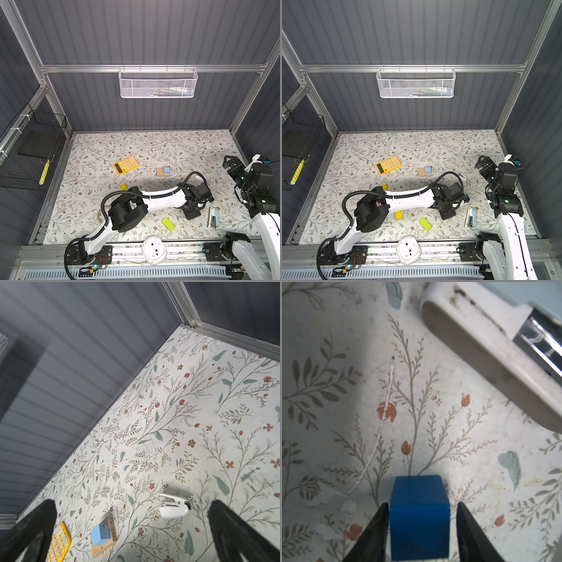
[INFO] the white staple remover @ [173, 506] horizontal side vs hand: right
[INFO] the white staple remover @ [173, 506] depth along approach from the gripper tips: 5.1 inches
